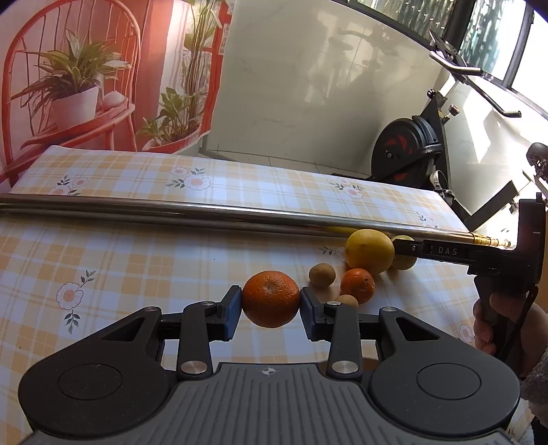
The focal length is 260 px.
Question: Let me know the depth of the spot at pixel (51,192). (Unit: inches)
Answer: Approximately 10.4 inches

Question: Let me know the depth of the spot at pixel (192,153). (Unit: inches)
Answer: Approximately 43.5 inches

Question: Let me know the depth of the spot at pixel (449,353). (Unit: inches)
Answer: Approximately 2.2 inches

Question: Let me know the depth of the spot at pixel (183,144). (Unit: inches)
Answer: Approximately 37.5 inches

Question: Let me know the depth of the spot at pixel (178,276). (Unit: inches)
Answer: Approximately 9.4 inches

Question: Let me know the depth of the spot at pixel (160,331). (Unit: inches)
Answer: Approximately 3.5 inches

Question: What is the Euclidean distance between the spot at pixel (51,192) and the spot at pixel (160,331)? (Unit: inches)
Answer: Approximately 13.2 inches

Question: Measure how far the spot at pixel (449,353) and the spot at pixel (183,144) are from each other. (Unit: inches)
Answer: Approximately 41.6 inches

